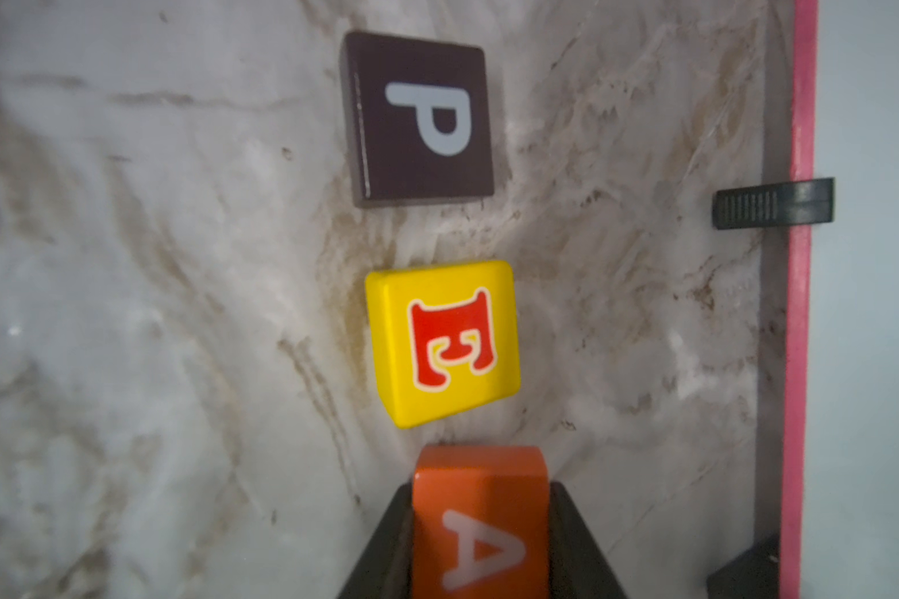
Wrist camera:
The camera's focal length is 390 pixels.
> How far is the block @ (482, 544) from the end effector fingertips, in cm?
Around 1.1 cm to the block @ (482, 544).
